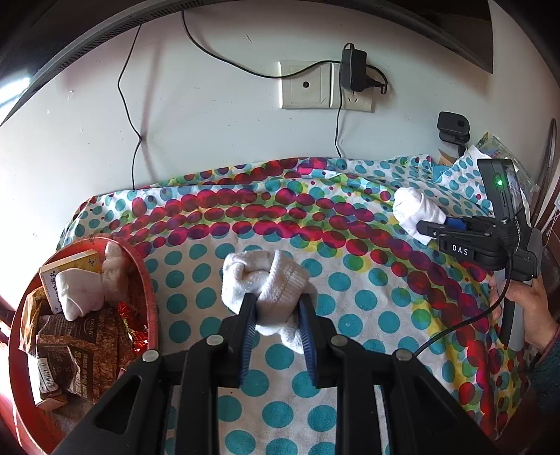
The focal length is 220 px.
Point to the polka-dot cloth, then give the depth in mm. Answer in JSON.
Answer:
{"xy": [350, 315], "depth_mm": 192}

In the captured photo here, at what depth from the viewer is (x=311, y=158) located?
14.63 inches

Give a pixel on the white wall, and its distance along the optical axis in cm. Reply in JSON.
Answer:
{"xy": [210, 123], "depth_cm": 30.1}

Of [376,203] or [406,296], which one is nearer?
[406,296]

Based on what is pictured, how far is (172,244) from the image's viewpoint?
0.866ft

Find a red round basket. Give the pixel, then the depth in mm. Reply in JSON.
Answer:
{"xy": [149, 280], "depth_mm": 178}

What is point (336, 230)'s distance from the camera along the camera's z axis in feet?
0.896

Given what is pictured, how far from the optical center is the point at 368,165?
0.386 metres

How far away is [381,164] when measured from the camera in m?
0.388

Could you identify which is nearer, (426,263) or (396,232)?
(426,263)

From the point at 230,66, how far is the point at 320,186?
0.793 ft

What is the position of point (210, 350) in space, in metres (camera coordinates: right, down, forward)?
(-0.023, 0.039, 0.067)

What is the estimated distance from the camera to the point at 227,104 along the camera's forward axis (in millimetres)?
285

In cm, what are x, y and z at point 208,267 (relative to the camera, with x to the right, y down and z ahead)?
(-7.7, 3.0, 23.6)

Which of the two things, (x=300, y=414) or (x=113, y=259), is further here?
(x=113, y=259)

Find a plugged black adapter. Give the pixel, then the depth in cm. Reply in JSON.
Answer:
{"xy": [354, 68], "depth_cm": 22.1}

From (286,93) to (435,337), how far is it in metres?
0.384

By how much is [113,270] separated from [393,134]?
0.530 metres

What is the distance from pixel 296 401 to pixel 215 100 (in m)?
0.394

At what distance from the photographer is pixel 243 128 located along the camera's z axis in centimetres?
32.0

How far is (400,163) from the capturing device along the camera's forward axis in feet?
1.367
